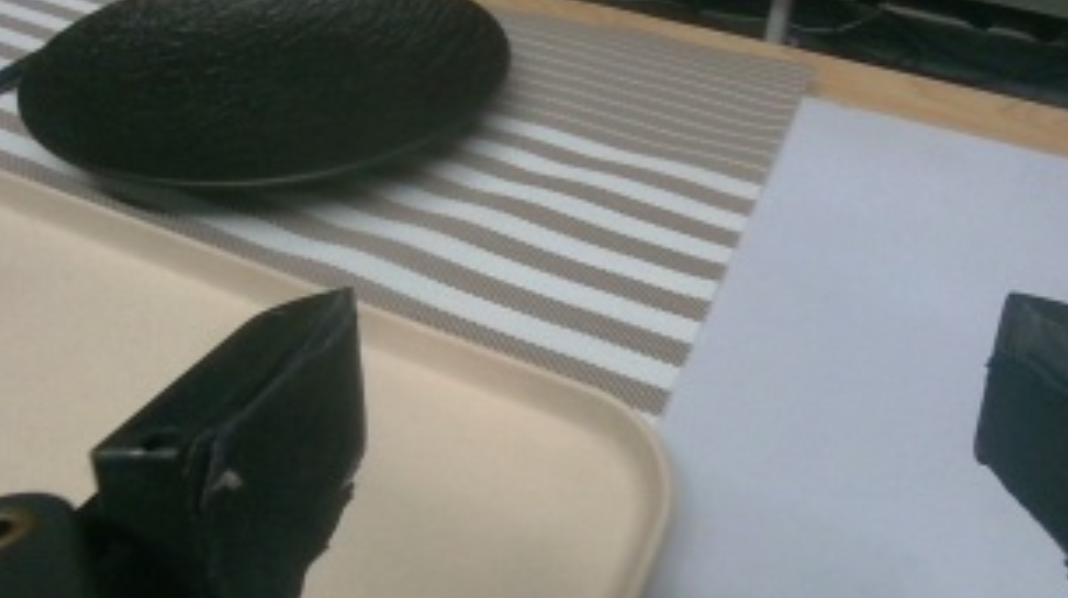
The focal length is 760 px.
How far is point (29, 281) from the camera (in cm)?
26.1
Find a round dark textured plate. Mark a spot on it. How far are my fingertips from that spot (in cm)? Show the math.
Where the fingertips would meet: pixel (654, 337), depth ~ 11.2 cm
Round dark textured plate: pixel (281, 75), depth ~ 36.4 cm
Forward = object depth - fingertip depth = 36.4 - 11.2 = 25.2 cm
Right of the fingertips ~ -15.9 cm
Down from the fingertips ~ -11.1 cm
Distance = sqrt(forward**2 + right**2 + down**2) = sqrt(25.2**2 + (-15.9)**2 + (-11.1)**2) = 31.8 cm
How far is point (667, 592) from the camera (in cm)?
19.6
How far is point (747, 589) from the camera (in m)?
0.198
